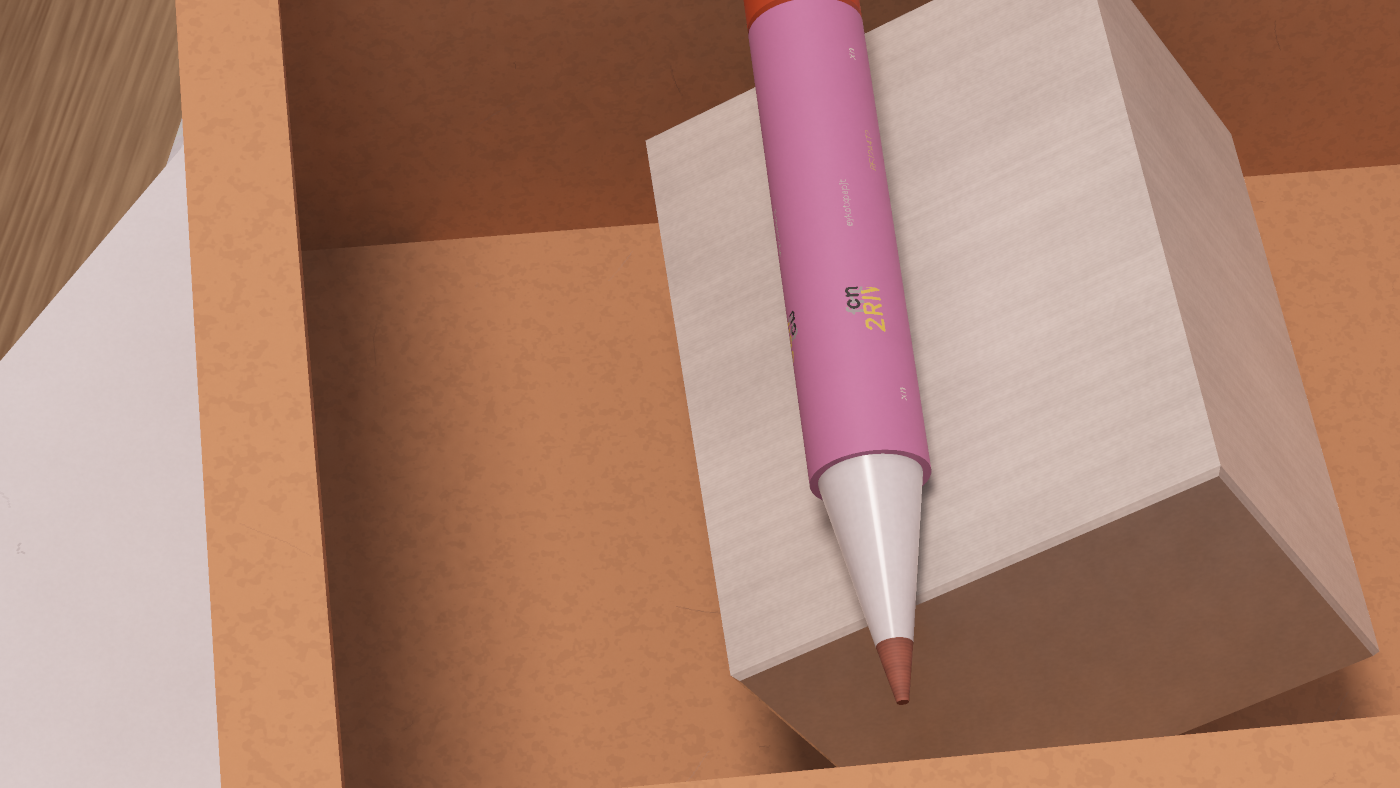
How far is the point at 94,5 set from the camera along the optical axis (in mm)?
1645

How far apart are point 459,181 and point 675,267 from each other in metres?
0.063

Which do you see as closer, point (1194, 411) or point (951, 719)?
point (1194, 411)

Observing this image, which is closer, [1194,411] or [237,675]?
[237,675]

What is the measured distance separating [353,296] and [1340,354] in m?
0.153

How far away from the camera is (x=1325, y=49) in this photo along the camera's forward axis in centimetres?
57.8

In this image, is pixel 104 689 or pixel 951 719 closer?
pixel 951 719

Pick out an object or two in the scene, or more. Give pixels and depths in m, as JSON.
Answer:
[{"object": "marker", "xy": [845, 303], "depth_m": 0.480}]

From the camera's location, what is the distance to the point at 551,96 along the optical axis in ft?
1.849

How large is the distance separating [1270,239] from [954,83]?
0.317 ft

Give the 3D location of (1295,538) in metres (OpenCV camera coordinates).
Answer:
(0.077, 0.019, 0.481)

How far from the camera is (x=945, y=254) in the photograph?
0.500 m

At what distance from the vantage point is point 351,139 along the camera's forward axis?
56.5 cm

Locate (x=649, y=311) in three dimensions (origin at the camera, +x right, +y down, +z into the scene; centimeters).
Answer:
(-0.8, -1.3, 57.9)

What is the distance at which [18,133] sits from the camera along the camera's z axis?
62.90 inches

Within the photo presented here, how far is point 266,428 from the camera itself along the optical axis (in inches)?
16.38

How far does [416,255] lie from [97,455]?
0.196ft

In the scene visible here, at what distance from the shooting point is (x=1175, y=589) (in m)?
0.479
